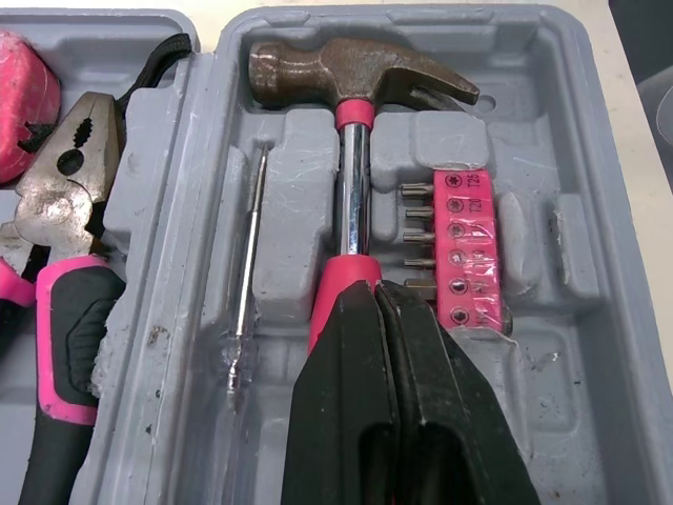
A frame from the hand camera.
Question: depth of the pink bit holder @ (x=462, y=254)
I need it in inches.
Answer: 4.3 in

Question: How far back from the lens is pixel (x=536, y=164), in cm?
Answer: 12.6 cm

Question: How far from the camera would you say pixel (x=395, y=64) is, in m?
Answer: 0.131 m

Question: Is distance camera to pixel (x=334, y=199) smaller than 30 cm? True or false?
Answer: True

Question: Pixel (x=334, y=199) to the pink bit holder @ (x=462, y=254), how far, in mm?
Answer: 39 mm

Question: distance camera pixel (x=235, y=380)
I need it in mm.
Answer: 106 mm

